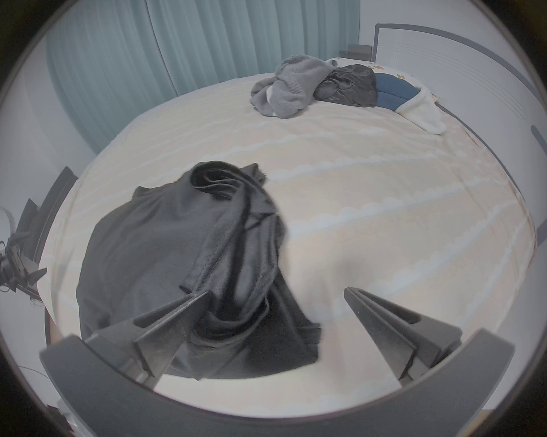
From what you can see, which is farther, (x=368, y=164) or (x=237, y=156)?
(x=237, y=156)

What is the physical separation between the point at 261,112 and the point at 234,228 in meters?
0.29

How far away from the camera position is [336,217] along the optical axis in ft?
0.46

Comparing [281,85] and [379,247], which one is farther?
[281,85]

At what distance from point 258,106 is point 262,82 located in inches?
5.65

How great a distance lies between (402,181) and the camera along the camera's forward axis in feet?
0.50

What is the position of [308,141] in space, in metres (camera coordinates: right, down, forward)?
(0.055, -0.119, 0.210)

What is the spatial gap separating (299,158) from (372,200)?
0.345ft

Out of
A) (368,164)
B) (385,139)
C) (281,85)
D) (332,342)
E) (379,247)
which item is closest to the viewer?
(332,342)

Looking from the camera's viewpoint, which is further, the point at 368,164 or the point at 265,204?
the point at 368,164

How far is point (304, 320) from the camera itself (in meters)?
0.09

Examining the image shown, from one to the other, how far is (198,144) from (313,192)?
23.7 cm

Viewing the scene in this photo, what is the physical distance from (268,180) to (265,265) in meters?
0.11

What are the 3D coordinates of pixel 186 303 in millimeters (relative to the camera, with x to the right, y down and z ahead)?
(-47, 47, 67)

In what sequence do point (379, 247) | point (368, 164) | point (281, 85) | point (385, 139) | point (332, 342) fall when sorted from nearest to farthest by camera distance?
point (332, 342)
point (379, 247)
point (368, 164)
point (385, 139)
point (281, 85)

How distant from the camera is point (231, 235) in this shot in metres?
0.11

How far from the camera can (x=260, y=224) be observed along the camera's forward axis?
0.12 meters

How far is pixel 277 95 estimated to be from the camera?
24.0 centimetres

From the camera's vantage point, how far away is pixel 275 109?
255 millimetres

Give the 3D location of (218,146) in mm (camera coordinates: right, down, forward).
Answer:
(-94, -124, 231)

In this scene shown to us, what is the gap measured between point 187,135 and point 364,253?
394 mm

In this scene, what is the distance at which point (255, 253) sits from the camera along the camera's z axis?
10.7 centimetres

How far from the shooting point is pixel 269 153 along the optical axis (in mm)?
203
